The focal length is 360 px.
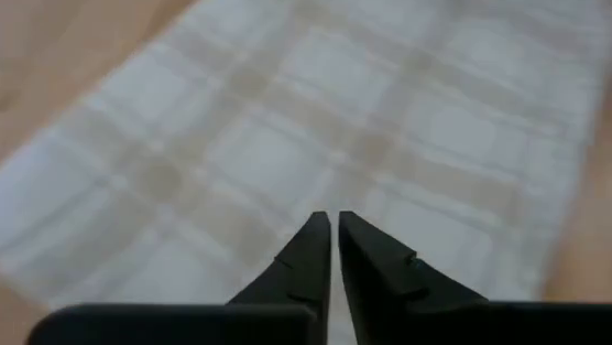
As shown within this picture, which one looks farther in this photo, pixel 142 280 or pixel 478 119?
pixel 478 119

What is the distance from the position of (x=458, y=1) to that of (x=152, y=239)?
0.904 ft

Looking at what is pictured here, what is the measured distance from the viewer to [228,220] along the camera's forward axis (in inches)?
6.97

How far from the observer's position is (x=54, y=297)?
0.155 meters

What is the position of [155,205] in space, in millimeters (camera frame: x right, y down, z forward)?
(-76, 17, 177)

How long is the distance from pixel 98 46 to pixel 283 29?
0.119m

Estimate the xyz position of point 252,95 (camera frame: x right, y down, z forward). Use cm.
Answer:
(-3.2, -4.6, 21.4)

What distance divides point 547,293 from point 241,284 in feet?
0.494

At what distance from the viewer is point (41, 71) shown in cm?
20.8

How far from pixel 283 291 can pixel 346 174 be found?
5.46 inches

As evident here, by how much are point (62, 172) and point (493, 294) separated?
0.225 m

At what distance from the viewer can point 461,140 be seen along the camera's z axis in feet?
0.708

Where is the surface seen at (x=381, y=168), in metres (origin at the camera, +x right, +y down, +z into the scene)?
(0.042, -0.002, 0.200)

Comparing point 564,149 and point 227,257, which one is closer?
point 227,257

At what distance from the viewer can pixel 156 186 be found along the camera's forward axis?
182 millimetres

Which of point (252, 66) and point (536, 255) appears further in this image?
point (252, 66)

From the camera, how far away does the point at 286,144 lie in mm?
201

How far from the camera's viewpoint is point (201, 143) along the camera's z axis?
0.196m

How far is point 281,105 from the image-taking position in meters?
0.214

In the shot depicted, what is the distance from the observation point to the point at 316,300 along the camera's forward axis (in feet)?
0.198

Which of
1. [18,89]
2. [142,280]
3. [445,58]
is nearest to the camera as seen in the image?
[142,280]

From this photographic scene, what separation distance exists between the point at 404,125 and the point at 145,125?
150 millimetres

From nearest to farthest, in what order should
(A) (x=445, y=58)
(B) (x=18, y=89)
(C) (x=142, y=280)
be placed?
(C) (x=142, y=280) < (B) (x=18, y=89) < (A) (x=445, y=58)
